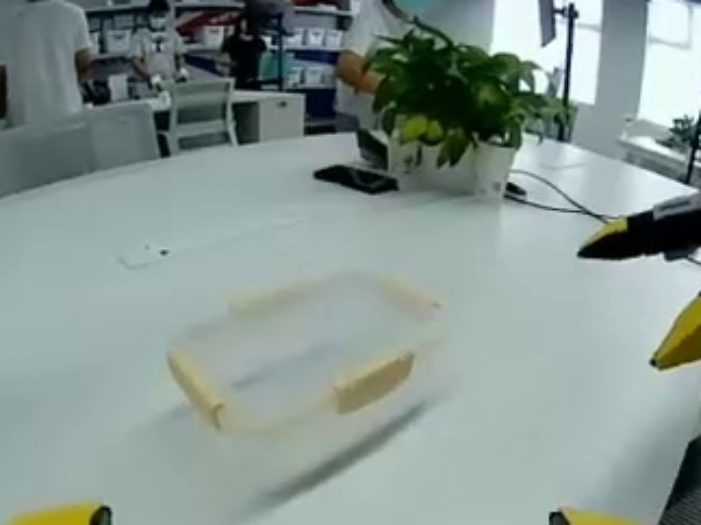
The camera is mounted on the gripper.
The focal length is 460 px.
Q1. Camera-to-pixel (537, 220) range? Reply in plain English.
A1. Around 77.1 centimetres.

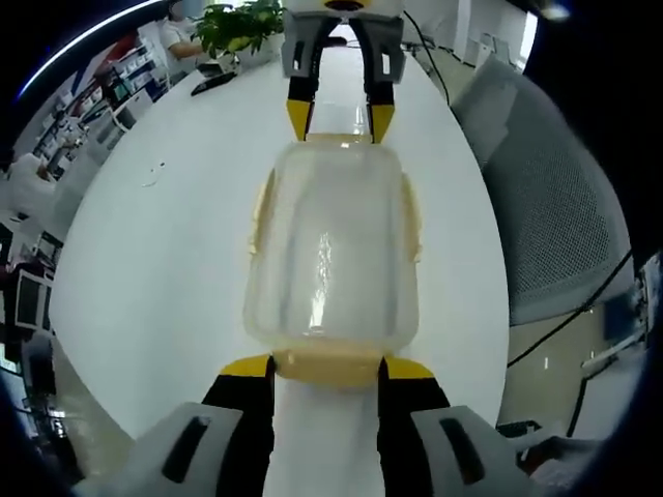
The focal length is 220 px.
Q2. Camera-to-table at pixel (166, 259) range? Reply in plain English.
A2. Around 24.1 centimetres.

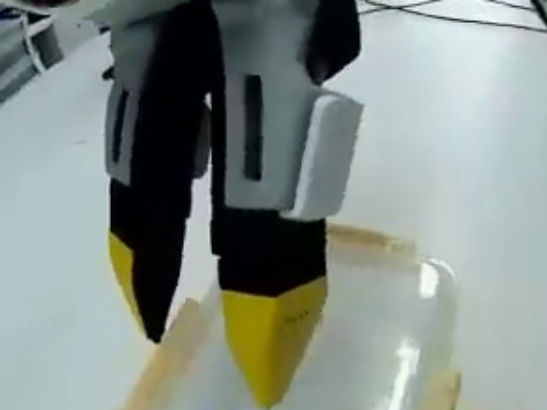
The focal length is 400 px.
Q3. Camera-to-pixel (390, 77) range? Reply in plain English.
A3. Around 46.2 centimetres.

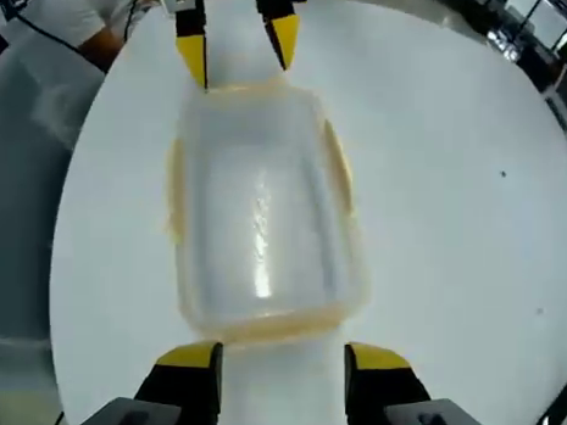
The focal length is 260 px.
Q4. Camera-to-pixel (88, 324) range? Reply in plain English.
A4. Around 17.2 centimetres.

